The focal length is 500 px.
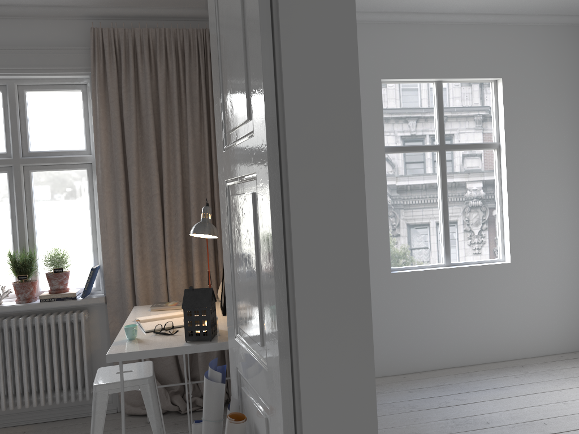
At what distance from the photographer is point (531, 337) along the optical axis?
4143 mm

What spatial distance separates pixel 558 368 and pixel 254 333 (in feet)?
10.5

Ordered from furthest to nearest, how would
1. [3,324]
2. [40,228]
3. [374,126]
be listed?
[374,126]
[40,228]
[3,324]

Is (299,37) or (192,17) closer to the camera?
(299,37)

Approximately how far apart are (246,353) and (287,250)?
0.54 metres

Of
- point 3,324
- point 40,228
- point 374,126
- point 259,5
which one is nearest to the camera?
point 259,5

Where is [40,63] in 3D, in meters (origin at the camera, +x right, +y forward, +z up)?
(-1.67, 3.37, 1.02)

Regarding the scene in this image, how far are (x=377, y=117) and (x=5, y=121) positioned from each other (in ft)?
8.75

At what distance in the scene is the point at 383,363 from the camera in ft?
12.8

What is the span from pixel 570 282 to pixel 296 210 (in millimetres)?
3684

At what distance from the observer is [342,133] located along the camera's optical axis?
1438 mm

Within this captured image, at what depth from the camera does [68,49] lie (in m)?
3.40

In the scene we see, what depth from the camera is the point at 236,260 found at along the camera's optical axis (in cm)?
182

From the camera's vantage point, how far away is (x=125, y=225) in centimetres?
338

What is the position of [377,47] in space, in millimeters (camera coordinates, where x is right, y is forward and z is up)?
(680, 3854, 1292)

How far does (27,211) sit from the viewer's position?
3.48 m

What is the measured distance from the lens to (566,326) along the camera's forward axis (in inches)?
166

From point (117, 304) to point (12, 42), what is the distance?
1.90m

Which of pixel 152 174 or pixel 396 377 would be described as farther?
pixel 396 377

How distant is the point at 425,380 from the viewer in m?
3.77

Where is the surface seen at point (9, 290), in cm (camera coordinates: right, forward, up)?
(-188, 337, -51)

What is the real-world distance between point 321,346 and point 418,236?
635 centimetres
